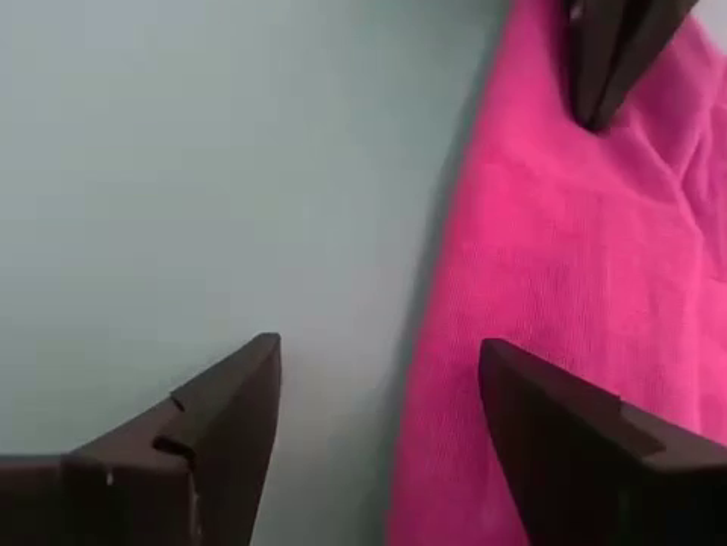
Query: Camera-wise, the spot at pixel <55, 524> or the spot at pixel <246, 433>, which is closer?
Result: The spot at pixel <55, 524>
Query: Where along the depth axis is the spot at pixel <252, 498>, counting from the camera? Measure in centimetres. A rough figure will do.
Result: 8 cm
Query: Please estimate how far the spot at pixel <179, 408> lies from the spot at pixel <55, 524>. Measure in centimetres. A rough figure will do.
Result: 4 cm
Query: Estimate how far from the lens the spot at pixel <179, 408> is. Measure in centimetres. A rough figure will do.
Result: 7 cm
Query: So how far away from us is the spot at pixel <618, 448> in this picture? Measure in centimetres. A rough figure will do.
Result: 6 cm
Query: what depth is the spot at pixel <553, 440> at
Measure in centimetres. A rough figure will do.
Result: 8 cm
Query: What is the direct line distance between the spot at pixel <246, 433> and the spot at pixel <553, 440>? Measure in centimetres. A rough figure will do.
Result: 5 cm
